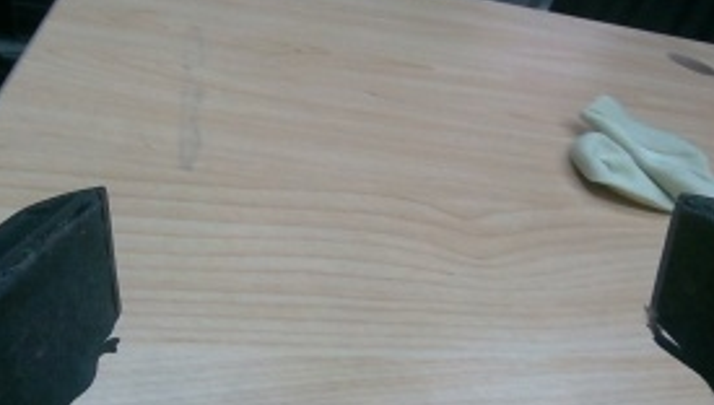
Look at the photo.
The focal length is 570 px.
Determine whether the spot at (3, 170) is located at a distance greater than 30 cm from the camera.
No
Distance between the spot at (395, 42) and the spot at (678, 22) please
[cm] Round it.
180 cm
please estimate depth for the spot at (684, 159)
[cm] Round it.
33 cm
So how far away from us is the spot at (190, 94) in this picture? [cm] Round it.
28 cm
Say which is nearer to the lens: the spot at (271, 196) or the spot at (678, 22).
The spot at (271, 196)
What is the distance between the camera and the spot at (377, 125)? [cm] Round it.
30 cm
